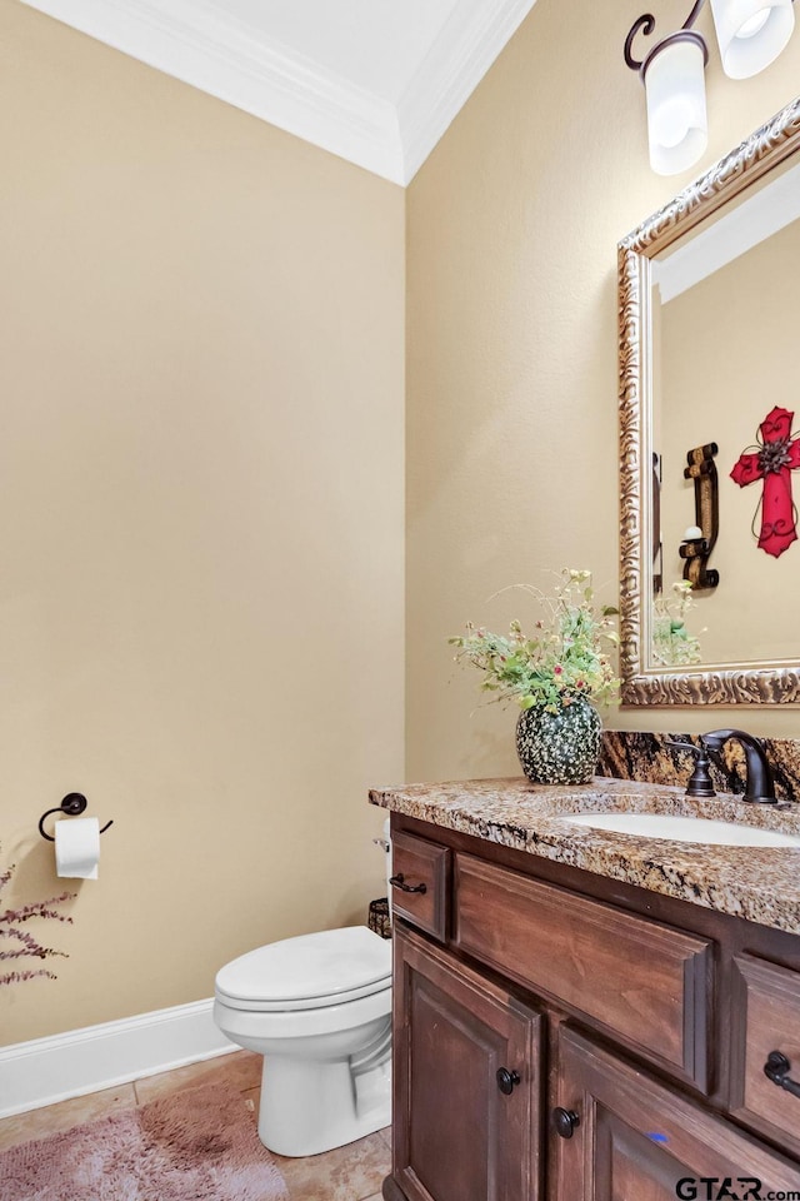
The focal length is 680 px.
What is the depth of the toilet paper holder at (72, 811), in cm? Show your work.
Opposite edges: (38, 832), (113, 822)
Actual size ~ 20.8 cm
Apparent size = sqrt((113 - 38)**2 + (832 - 822)**2) = 76 px
Distance = focal length * actual size / apparent size = 680 * 20.8 / 76 = 186.1 cm
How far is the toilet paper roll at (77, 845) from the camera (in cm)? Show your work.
Opposite edges: (78, 817), (78, 879)
Actual size ~ 16.3 cm
Apparent size = 879 - 817 = 62 px
Distance = focal length * actual size / apparent size = 680 * 16.3 / 62 = 178.8 cm
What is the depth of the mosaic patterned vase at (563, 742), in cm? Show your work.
Opposite edges: (572, 700), (572, 786)
Actual size ~ 17.4 cm
Apparent size = 786 - 700 = 86 px
Distance = focal length * actual size / apparent size = 680 * 17.4 / 86 = 137.6 cm
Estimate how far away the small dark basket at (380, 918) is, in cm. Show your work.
Opposite edges: (382, 897), (385, 939)
Actual size ~ 13.1 cm
Apparent size = sqrt((385 - 382)**2 + (939 - 897)**2) = 42 px
Distance = focal length * actual size / apparent size = 680 * 13.1 / 42 = 212.1 cm
